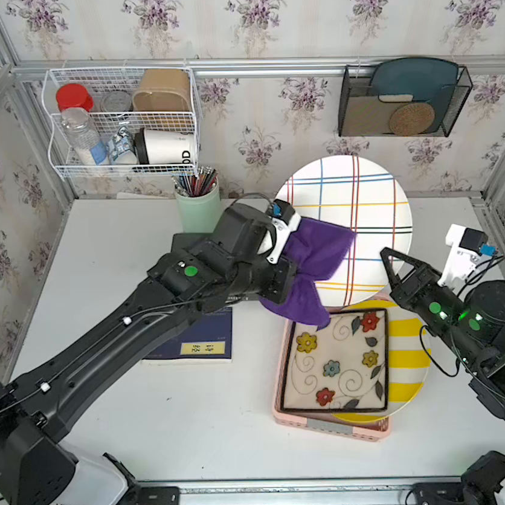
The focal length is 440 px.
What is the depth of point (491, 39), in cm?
94.5
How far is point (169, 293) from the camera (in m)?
0.501
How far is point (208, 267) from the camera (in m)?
0.553
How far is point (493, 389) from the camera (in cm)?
52.4
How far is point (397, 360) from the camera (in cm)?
82.6
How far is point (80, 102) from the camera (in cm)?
92.5
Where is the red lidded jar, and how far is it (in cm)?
(69, 96), 93.7 cm
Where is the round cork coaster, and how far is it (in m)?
(409, 118), 0.988 m
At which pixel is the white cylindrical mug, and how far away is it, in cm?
(153, 147), 96.0 cm
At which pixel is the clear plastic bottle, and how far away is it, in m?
(80, 139), 0.935 m
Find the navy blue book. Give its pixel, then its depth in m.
(207, 337), 0.952 m
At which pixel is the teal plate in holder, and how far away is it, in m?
(426, 80), 0.939 m
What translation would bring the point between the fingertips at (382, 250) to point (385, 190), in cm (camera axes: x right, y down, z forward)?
0.8, -9.4, 1.3
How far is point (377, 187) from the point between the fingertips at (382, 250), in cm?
10.1
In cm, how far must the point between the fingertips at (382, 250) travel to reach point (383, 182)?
10.9
